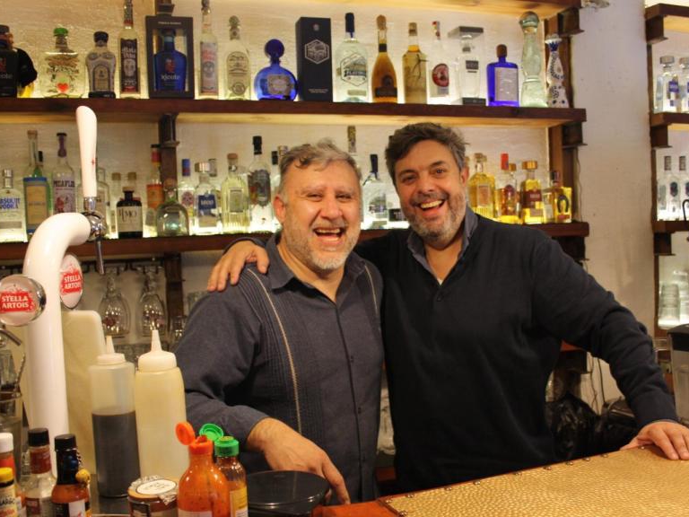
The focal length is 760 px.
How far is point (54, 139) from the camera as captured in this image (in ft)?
8.88

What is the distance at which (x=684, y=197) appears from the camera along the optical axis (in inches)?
140

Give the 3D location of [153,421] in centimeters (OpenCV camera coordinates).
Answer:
(-28, 24, 111)

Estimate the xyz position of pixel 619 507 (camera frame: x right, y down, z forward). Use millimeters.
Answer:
(411, 372, 1129)

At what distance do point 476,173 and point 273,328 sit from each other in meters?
1.69

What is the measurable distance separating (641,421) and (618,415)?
3.72ft

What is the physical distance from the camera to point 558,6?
3067 mm

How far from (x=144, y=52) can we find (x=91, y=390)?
189cm

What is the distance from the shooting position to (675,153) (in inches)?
143

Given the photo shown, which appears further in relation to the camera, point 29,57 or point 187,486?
point 29,57

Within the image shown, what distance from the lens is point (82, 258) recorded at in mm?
2668

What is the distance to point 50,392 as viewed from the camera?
111cm

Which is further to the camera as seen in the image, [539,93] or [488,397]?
[539,93]

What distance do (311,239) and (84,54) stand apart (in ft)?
4.75

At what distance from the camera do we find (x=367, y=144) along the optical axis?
309 cm

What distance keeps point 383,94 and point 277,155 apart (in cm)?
46

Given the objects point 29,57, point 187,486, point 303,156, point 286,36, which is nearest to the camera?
point 187,486

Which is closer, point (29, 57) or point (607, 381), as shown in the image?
point (29, 57)

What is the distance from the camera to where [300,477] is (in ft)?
3.75

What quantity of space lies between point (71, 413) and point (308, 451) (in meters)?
0.42

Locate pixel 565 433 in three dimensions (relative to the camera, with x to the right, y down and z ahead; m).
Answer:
(0.83, 0.66, 2.83)

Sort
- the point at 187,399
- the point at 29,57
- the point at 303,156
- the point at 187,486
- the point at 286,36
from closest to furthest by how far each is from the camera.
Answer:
the point at 187,486
the point at 187,399
the point at 303,156
the point at 29,57
the point at 286,36

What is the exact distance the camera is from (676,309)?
11.5ft
